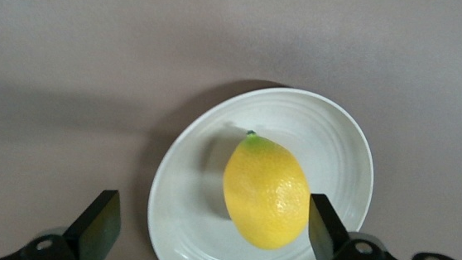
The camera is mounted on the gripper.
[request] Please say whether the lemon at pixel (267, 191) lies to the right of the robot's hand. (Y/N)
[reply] Y.
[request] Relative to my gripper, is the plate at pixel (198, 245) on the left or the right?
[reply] left
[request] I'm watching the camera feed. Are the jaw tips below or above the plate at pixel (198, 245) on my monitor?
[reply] Above.
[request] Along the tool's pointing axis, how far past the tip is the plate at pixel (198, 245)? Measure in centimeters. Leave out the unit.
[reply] 10.5
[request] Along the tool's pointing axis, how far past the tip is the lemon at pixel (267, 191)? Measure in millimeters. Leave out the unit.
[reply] 57
